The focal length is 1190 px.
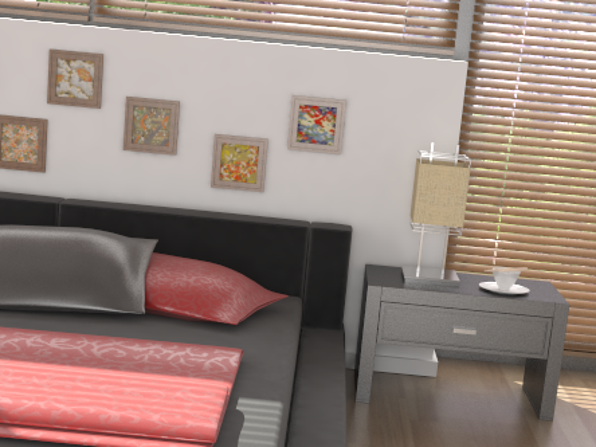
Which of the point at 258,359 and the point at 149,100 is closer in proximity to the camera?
the point at 258,359

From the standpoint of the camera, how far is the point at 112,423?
266 centimetres

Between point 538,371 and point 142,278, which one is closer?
point 142,278

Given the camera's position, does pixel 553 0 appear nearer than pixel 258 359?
No

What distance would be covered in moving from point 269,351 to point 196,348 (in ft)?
0.98

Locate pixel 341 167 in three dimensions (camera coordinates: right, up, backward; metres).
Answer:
(0.16, 0.21, -4.49)

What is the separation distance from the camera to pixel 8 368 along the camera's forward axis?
297 cm

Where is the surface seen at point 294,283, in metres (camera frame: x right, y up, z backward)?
(-0.01, -0.22, -4.37)

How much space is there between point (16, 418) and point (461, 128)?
2566 mm

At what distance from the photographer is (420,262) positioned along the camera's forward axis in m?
4.54

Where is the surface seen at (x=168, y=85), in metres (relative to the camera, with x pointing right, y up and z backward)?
(-0.48, 0.51, -4.47)

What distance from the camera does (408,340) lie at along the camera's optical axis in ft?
13.6

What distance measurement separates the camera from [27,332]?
336 cm

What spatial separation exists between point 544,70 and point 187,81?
139 centimetres

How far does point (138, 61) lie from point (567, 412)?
2031 millimetres

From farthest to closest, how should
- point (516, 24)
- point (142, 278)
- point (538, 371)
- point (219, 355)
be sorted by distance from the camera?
point (516, 24) > point (538, 371) > point (142, 278) > point (219, 355)

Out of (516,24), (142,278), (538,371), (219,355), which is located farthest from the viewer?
(516,24)

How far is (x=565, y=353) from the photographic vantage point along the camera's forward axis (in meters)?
4.83

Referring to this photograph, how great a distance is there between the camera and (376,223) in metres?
4.52

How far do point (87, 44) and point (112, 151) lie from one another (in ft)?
1.30

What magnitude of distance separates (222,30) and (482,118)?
108 cm

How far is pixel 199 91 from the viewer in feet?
14.7

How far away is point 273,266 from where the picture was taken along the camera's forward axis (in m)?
4.37
